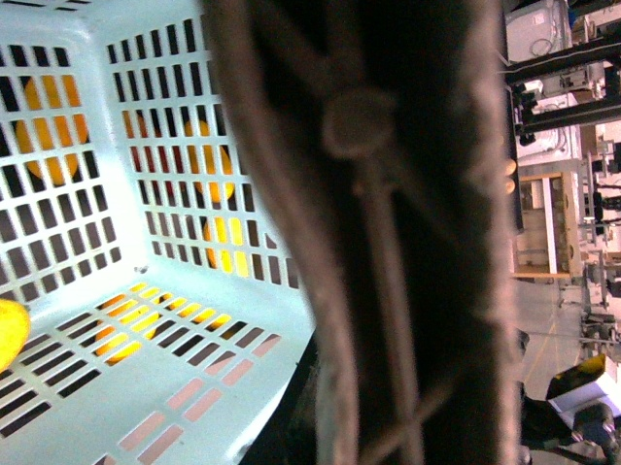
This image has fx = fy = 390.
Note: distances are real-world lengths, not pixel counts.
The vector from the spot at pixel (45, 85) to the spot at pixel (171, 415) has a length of 9.4 inches.
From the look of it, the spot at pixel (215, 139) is 10.5 inches from the camera.
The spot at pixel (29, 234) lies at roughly 10.7 inches from the camera.
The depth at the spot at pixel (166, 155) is 11.7 inches.
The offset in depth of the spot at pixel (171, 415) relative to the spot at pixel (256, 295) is -2.9 inches.
